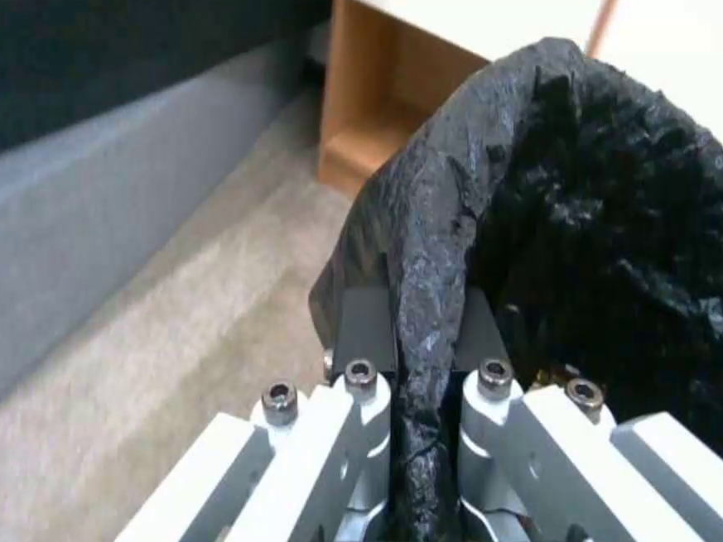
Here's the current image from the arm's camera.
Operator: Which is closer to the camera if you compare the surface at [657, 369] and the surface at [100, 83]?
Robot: Between the surface at [657, 369] and the surface at [100, 83], the one closer to the camera is the surface at [657, 369].
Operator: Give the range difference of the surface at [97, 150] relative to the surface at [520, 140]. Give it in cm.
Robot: In this image, the surface at [97, 150] is behind the surface at [520, 140] by roughly 30.6 centimeters.
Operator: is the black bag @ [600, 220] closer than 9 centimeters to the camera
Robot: no
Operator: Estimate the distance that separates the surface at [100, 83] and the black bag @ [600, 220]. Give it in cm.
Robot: Measured in 3D, the distance from the surface at [100, 83] to the black bag @ [600, 220] is 49.2 centimeters.
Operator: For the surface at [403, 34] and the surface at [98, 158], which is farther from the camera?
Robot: Of the surface at [403, 34] and the surface at [98, 158], the one with the larger depth is the surface at [403, 34].
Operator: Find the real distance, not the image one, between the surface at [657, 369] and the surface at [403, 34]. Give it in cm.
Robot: distance from the surface at [657, 369] to the surface at [403, 34] is roughly 86.8 centimeters
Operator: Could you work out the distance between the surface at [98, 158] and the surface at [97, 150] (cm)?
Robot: The surface at [97, 150] lies at a distance from the surface at [98, 158] of about 0.8 centimeters.
